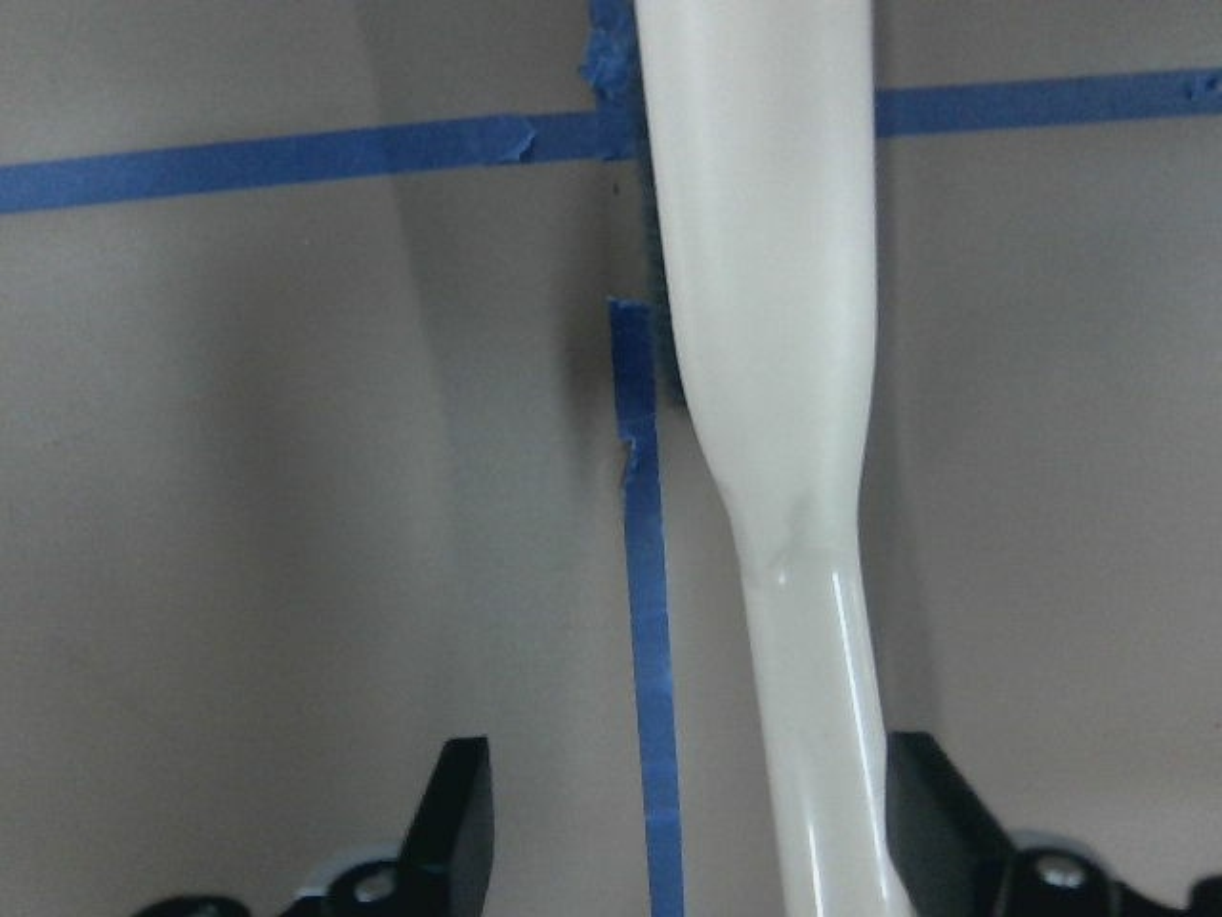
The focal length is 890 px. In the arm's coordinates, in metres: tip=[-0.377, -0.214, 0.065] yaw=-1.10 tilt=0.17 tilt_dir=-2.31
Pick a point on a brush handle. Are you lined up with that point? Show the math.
Brush handle: pixel (757, 85)
Where the gripper would land: (647, 605)
Gap right in the picture: about 0.015 m
Gap up in the picture: about 0.120 m
Picture right, in the arm's axes = (cos(yaw), sin(yaw)) = (cos(-1.10), sin(-1.10)) = (0.454, -0.891)
Picture up, in the arm's axes = (-sin(yaw), cos(yaw)) = (0.891, 0.454)
Move = gap right * picture right + gap up * picture up = 0.015 * (0.454, -0.891) + 0.120 * (0.891, 0.454) = (0.114, 0.041) m
Goal = tip + move = (-0.377, -0.214) + (0.114, 0.041) = (-0.263, -0.173) m
Distance to move = sqrt(0.114^2 + 0.041^2) = 0.121 m
Lined up (within 0.02 m)? 0.121 >= 0.02, so no
